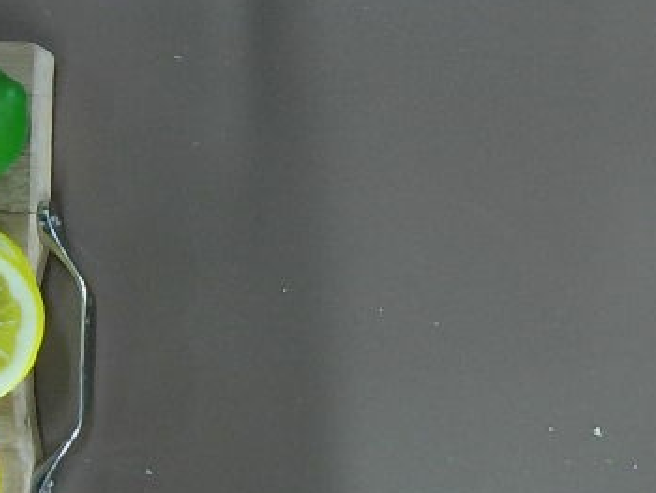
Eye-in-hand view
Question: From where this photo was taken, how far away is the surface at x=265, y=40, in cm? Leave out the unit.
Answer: 34.7

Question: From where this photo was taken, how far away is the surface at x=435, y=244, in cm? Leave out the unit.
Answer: 33.9

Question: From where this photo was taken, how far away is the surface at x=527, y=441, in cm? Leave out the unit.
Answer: 33.5

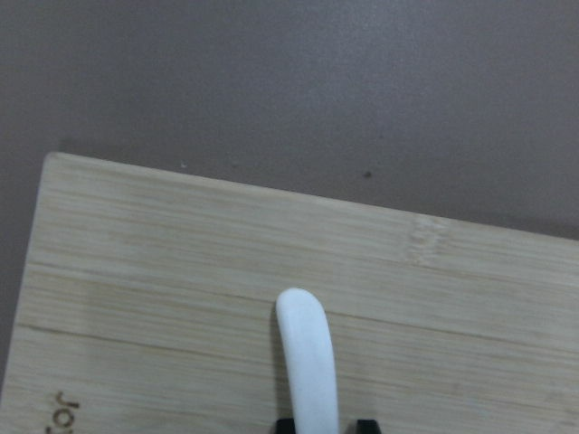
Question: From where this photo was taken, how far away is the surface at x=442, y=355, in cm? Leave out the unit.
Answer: 15.6

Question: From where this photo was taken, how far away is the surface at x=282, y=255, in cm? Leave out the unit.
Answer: 15.2

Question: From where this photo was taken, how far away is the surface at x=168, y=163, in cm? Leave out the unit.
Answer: 16.8

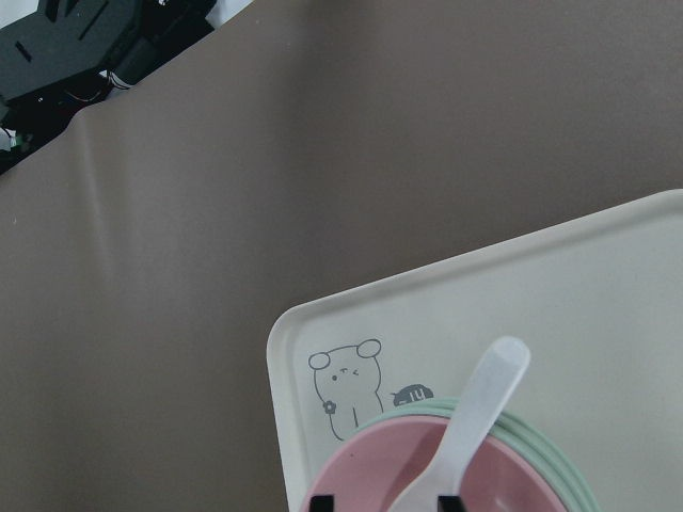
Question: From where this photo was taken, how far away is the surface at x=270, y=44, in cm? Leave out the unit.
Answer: 43.4

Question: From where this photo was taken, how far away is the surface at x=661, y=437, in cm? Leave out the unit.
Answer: 25.1

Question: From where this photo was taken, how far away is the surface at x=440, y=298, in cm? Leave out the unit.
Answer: 31.9

